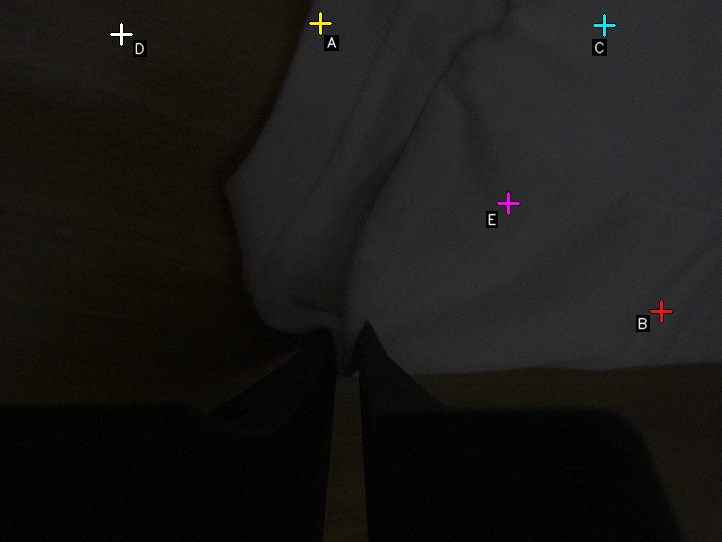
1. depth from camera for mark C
15.3 cm.
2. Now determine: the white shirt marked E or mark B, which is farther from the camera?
Mark B.
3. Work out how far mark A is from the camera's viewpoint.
11.8 cm.
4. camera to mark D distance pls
10.4 cm.
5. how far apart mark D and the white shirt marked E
12.7 cm.
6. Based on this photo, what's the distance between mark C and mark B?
13.5 cm.
